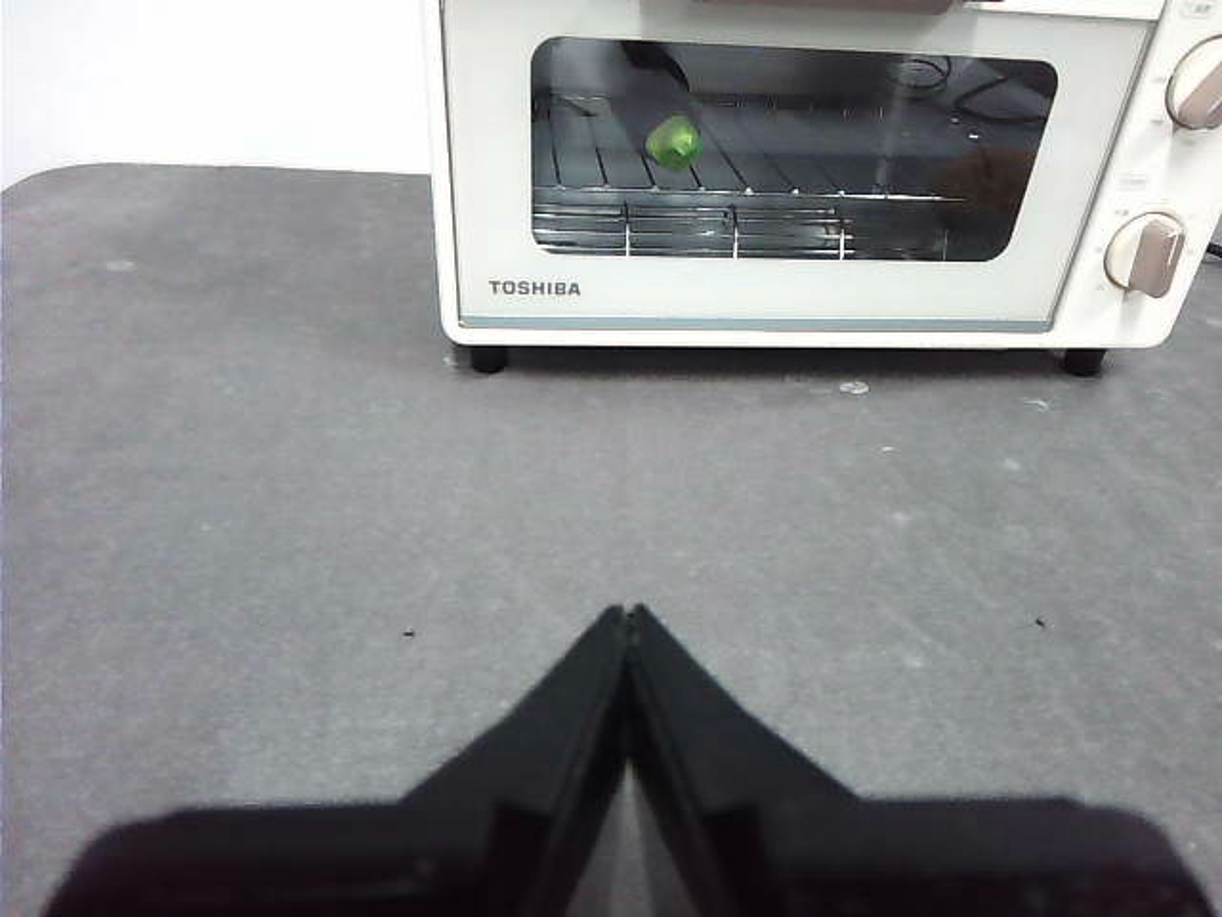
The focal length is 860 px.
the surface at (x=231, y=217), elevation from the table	0 cm
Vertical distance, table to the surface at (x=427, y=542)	0 cm
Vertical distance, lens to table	21 cm
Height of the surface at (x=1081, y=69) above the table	15 cm
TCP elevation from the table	12 cm
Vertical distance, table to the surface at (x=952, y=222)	9 cm
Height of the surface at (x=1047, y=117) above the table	13 cm
